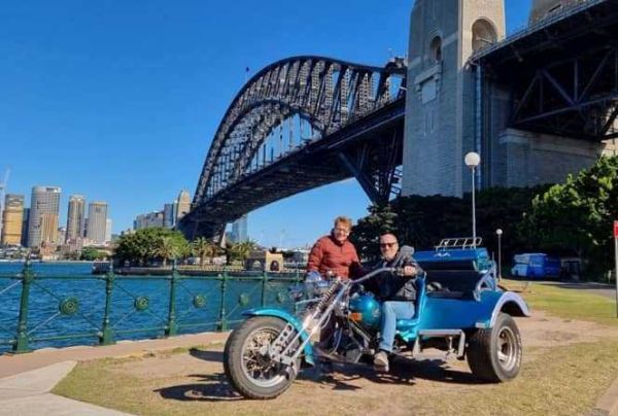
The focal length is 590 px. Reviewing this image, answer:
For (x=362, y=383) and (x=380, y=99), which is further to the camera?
(x=380, y=99)

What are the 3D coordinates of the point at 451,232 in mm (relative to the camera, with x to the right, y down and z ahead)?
(10602, 1799, 43500)

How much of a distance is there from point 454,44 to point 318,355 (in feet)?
158

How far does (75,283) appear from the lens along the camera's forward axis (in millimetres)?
44375

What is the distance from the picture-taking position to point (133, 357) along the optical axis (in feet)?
25.1

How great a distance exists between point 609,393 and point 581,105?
139 feet

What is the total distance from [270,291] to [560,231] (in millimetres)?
26063

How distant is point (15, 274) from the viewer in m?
8.25

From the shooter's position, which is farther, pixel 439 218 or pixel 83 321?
pixel 439 218

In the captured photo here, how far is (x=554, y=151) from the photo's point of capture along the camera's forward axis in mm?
51969

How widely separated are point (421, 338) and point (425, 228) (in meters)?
39.2

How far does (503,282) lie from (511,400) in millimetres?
23298

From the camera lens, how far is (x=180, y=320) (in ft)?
67.6

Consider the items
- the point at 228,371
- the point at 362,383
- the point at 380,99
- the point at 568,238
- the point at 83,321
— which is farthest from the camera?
the point at 380,99

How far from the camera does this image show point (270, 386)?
5168 millimetres

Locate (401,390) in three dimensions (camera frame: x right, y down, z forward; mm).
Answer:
(906, 1797, 5754)

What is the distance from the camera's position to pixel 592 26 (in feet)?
126

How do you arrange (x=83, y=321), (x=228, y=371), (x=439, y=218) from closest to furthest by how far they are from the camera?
(x=228, y=371) < (x=83, y=321) < (x=439, y=218)

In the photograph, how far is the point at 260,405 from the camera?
4.96m

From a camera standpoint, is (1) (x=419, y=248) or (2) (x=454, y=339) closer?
(2) (x=454, y=339)

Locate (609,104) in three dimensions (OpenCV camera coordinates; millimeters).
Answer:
(25760, -8881, 50219)

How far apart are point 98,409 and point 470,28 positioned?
49772 millimetres

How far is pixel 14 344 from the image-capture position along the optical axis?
26.0 feet
